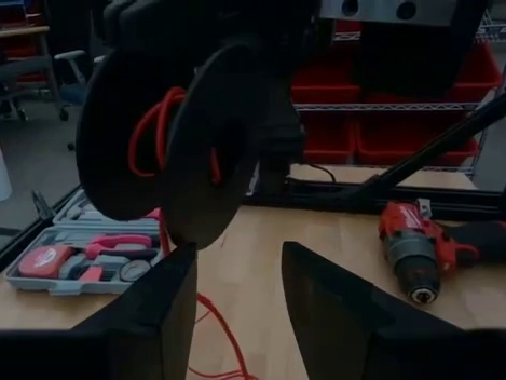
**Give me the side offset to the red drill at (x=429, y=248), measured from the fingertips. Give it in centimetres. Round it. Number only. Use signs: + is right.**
25

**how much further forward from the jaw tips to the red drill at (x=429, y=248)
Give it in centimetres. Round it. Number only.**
27

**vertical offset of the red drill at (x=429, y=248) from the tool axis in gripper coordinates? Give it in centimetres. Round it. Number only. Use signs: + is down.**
14

